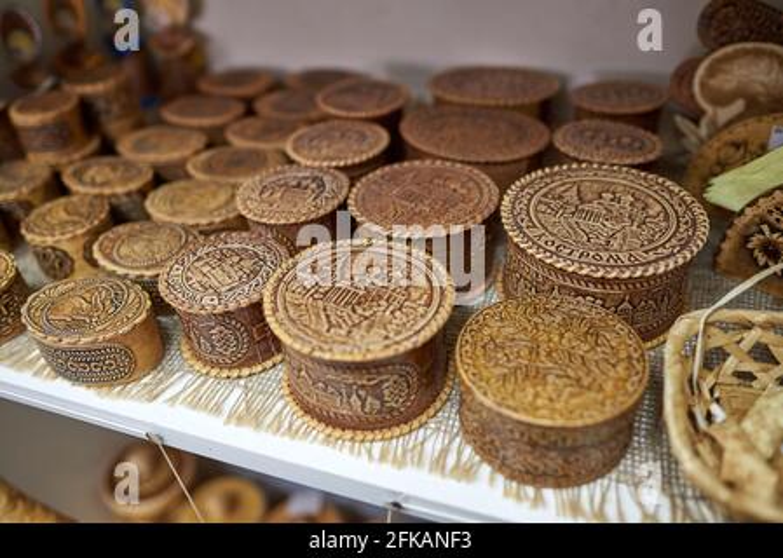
How long would the wooden container located at x=604, y=241 be if I held it up to a ruler in centimetres? Answer: 10.3 centimetres
What depth would a depth sensor at the camera report for the wooden container located at x=604, y=241 in centimetres? Answer: 48.2 centimetres
